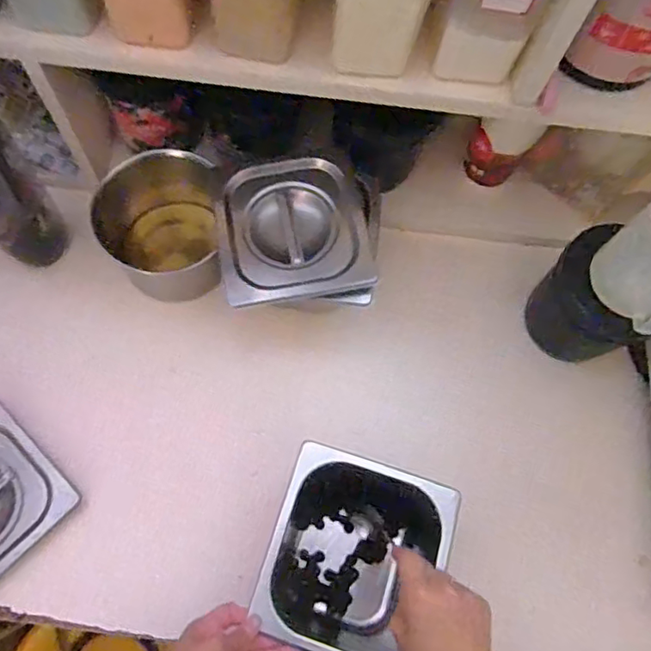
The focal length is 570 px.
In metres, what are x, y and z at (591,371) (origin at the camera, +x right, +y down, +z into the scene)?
(0.324, 0.056, 0.709)

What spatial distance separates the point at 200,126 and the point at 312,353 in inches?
12.00

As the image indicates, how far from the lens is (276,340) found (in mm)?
685

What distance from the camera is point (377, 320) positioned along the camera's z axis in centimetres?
71.9

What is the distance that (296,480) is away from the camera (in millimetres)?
532

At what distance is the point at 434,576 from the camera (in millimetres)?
445

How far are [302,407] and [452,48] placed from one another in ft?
1.368

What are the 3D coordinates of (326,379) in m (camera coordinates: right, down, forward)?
(0.000, 0.068, 0.709)

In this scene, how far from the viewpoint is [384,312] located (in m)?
0.720

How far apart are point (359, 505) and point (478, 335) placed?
0.271 m

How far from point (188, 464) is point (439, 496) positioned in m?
0.282

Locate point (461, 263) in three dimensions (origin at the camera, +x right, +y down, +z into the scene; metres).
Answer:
(0.167, -0.076, 0.713)

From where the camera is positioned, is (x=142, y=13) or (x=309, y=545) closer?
(x=142, y=13)

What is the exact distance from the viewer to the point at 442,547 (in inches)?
20.63

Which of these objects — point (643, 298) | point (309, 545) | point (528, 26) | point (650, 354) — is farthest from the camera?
point (650, 354)

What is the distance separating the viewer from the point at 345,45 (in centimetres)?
50.1

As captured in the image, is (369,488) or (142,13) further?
(369,488)

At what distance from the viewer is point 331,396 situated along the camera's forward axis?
2.343 ft

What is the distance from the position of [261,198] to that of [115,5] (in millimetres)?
225

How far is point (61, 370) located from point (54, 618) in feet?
0.851

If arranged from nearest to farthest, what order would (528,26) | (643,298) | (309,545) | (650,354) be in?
(528,26) → (643,298) → (309,545) → (650,354)

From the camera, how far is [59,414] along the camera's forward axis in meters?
0.617

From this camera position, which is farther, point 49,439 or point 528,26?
point 49,439
